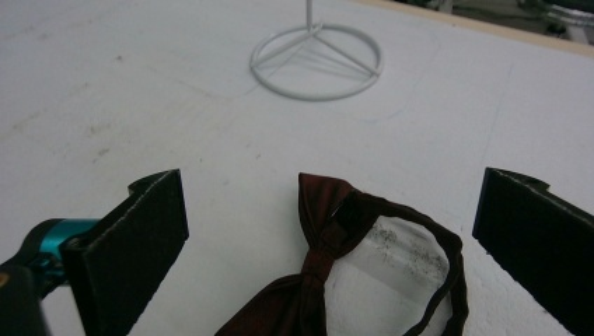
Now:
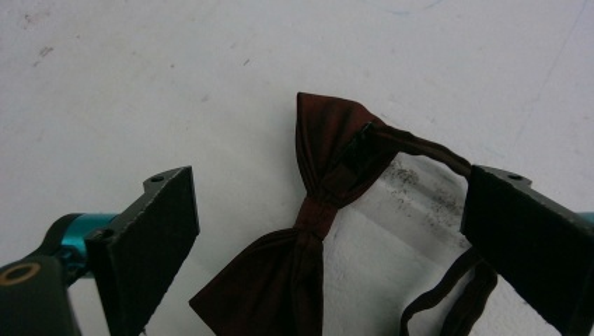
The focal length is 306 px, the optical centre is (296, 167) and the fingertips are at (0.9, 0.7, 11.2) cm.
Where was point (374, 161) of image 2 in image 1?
[361, 222]
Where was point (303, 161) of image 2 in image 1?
[305, 222]
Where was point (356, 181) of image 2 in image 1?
[347, 236]
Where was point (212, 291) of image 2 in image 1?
[233, 326]
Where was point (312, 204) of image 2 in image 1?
[313, 253]
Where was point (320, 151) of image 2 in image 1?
[318, 214]
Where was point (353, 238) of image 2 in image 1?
[349, 286]
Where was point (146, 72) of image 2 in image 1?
[180, 164]
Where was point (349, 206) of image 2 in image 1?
[343, 259]
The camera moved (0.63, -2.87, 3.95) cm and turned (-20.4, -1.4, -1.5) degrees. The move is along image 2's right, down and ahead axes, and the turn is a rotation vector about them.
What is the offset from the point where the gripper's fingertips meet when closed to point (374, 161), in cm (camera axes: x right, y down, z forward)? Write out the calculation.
Match in image 1: (361, 222)
Lens distortion: small
Without the rotation = (361, 222) rotated by (20.4, 1.4, 1.5) degrees = (369, 114)
Parallax in y = 114 - 161 = -47 px
Pixels from centre = 114 - 167 = -53 px
Depth = (focal length * move down - pixels from centre * move ahead) / parallax = (306 * (-2.87) - (-53) * 3.95) / (-47) = (-878.22 - (-209.35)) / (-47) = -668.87 / (-47) = 14.2 cm
Right of the camera = (x - centre x) * depth / focal length = (374 - 296) * 14.2 / 306 = 3.6 cm
Down from the camera = (y - centre y) * depth / focal length = (161 - 167) * 14.2 / 306 = -0.3 cm
From the fingertips = (right, down, depth) - fingertips = (3.6, -0.3, 14.2) - (0.9, 0.7, 11.2) = (2.7, -1.0, 3.0) cm
Is that point where the fingertips would close? no
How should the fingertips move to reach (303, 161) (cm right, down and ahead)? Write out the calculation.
Match in image 1: (305, 222)
Lens distortion: small
Without the rotation = (305, 222) rotated by (20.4, 1.4, 1.5) degrees = (313, 112)
Parallax in y = 112 - 161 = -49 px
Pixels from centre = 112 - 167 = -55 px
Depth = (focal length * move down - pixels from centre * move ahead) / parallax = (306 * (-2.87) - (-55) * 3.95) / (-49) = (-878.22 - (-217.25)) / (-49) = -660.97 / (-49) = 13.5 cm
Right of the camera = (x - centre x) * depth / focal length = (303 - 296) * 13.5 / 306 = 0.3 cm
Down from the camera = (y - centre y) * depth / focal length = (161 - 167) * 13.5 / 306 = -0.3 cm
From the fingertips = (right, down, depth) - fingertips = (0.3, -0.3, 13.5) - (0.9, 0.7, 11.2) = (-0.6, -1.0, 2.3) cm
Is that point where the fingertips would close? no
